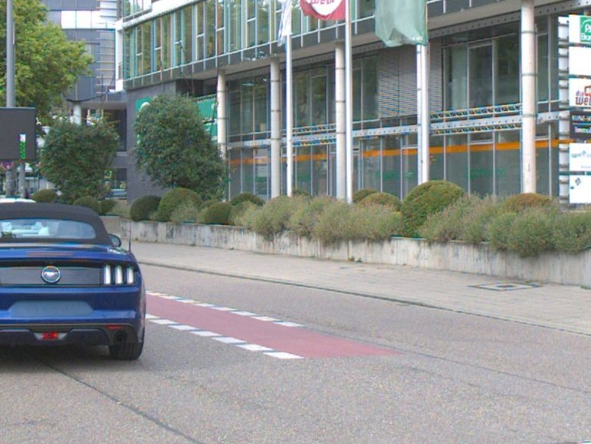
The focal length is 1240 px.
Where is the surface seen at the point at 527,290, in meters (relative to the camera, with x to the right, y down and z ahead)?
(3.59, 1.01, 19.45)

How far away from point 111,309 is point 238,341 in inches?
133

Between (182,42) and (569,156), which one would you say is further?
(182,42)

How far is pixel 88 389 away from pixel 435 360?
147 inches

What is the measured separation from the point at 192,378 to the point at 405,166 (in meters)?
35.7

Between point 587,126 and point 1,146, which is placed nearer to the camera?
point 587,126

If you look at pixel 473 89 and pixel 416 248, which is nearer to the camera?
pixel 416 248

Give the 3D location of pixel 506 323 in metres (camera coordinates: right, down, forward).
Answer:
(2.65, 1.20, 15.77)

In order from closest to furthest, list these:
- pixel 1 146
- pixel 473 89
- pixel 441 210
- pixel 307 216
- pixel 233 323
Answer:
pixel 233 323 < pixel 441 210 < pixel 307 216 < pixel 473 89 < pixel 1 146

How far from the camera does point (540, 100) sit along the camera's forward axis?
3513 cm

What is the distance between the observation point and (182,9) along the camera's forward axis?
56826mm

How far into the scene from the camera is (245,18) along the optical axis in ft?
167

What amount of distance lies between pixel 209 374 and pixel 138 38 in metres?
53.9

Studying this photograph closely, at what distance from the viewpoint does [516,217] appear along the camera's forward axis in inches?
844

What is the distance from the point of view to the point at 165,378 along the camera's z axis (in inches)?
411

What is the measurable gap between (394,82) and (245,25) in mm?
9609

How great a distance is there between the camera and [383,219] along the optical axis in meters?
25.4

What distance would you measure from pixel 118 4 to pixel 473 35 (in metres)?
31.7

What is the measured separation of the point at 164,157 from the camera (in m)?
38.1

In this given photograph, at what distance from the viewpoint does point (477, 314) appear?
17000mm

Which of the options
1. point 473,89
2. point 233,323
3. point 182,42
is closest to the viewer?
point 233,323

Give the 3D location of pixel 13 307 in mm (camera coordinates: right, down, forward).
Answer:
(-2248, 645, 9883)

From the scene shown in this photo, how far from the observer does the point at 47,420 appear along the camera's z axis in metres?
8.36
